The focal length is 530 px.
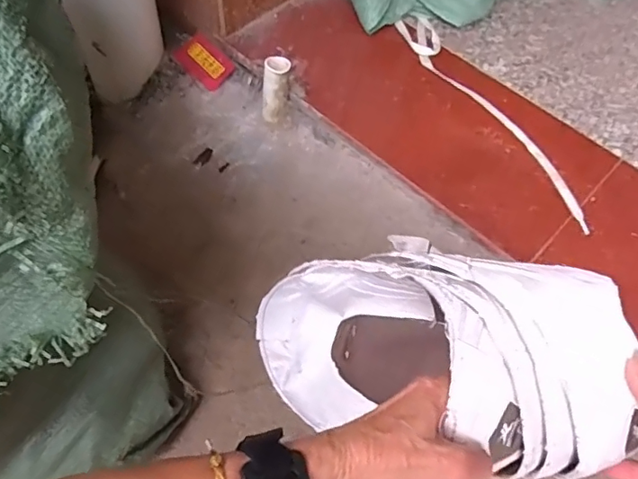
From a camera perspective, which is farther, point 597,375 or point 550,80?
point 550,80

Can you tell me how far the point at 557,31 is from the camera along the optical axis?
0.765 metres

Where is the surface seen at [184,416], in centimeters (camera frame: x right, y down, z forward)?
(-13.7, 18.0, 53.6)

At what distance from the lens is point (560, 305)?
345 millimetres

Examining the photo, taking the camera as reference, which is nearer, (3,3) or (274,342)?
(3,3)

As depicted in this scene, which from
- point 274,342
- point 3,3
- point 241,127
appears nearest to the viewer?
point 3,3

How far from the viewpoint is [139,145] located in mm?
695

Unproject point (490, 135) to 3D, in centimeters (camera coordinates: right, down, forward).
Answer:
(21.0, -12.8, 66.4)

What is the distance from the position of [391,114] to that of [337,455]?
474 millimetres

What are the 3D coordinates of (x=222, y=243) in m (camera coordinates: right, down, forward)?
(-0.112, 0.005, 0.615)

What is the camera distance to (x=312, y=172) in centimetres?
65.8

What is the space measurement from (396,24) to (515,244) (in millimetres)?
361

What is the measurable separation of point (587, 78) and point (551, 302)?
0.497 metres

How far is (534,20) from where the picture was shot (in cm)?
77.2

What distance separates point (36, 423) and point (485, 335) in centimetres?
35.9

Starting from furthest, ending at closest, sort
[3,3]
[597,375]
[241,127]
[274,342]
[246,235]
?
[241,127] → [246,235] → [274,342] → [597,375] → [3,3]

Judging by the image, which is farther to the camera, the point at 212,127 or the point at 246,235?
the point at 212,127

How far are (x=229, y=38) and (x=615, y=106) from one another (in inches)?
20.14

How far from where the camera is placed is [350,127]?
65.9 cm

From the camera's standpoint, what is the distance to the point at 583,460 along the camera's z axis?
33.8 cm

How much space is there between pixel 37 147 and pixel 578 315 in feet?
1.068

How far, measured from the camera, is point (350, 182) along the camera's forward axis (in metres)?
0.644

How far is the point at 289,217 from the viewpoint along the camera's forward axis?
633 mm
